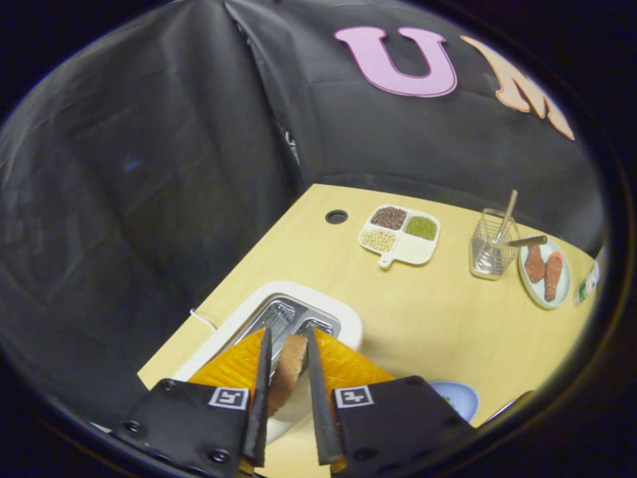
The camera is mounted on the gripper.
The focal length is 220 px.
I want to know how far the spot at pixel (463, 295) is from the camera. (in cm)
30.9 cm
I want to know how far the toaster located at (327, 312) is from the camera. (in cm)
16.8 cm
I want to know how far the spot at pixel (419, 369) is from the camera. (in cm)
23.8 cm
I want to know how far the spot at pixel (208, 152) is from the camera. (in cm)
51.8 cm
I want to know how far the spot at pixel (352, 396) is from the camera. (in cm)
6.0 cm
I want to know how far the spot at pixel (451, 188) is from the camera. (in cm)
56.9 cm
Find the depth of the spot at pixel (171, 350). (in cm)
31.1 cm
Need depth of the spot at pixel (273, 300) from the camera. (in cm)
20.1 cm
